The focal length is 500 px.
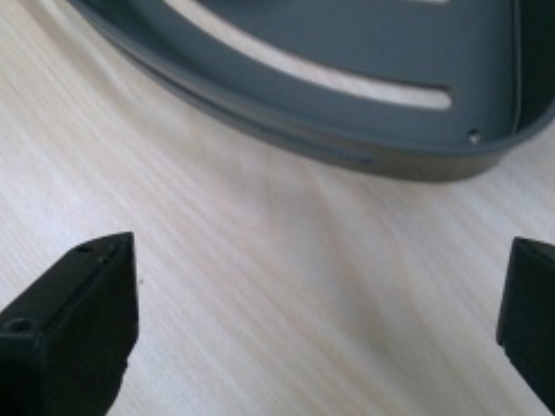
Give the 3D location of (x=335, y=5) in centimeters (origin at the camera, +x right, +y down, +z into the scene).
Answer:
(2.2, -7.5, 18.7)

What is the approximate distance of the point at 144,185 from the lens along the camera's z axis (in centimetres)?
18.6

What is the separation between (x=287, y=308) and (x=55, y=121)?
115mm

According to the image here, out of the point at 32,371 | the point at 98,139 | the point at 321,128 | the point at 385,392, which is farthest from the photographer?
the point at 98,139

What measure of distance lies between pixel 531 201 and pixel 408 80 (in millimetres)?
60

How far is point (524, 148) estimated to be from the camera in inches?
6.87

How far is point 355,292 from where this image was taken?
17.3 cm

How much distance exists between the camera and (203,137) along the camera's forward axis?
0.610ft

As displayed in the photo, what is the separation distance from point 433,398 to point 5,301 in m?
0.161

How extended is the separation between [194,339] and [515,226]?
119 millimetres

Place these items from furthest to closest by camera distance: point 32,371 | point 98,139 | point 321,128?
point 98,139
point 321,128
point 32,371

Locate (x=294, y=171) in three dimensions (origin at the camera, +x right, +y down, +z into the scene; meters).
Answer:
(0.006, -0.013, 0.181)

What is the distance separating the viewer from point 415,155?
0.479 feet

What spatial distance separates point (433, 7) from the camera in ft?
0.601

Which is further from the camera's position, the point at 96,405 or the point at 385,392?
the point at 385,392

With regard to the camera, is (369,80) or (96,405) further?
(369,80)

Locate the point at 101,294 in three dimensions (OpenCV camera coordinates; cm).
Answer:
(-2.9, 1.4, 7.9)

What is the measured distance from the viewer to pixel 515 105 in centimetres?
17.4

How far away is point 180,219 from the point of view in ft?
0.599

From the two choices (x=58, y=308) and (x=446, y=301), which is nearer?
(x=58, y=308)

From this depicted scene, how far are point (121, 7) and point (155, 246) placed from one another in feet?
0.309

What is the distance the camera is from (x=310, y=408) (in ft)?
0.557

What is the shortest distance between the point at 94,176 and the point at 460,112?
0.449ft
